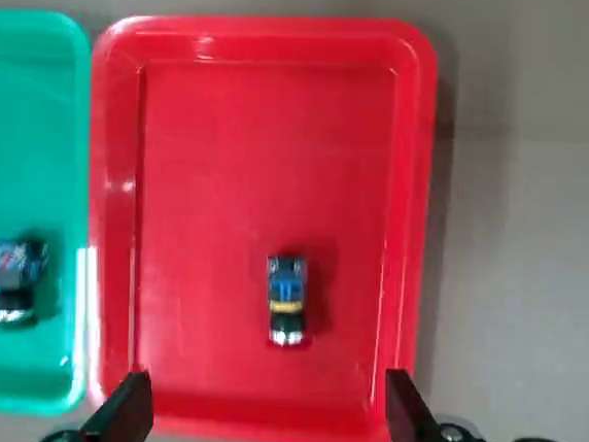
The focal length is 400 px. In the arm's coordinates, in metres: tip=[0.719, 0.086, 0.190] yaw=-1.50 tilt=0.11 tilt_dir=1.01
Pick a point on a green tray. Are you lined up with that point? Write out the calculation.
Green tray: pixel (26, 59)
Where the gripper would land: (301, 295)
Error right in the image ~ -0.243 m
Error up in the image ~ 0.198 m
Image right, in the arm's axes = (cos(yaw), sin(yaw)) = (cos(-1.50), sin(-1.50)) = (0.071, -0.997)
Image up, in the arm's axes = (-sin(yaw), cos(yaw)) = (0.997, 0.071)
Move = error right * image right + error up * image up = -0.243 * (0.071, -0.997) + 0.198 * (0.997, 0.071) = (0.180, 0.256) m
Goal = tip + move = (0.719, 0.086) + (0.180, 0.256) = (0.899, 0.342) m
Length of the move = sqrt(0.180**2 + 0.256**2) = 0.313 m
Lined up (within 0.02 m)? 0.313 >= 0.02, so no
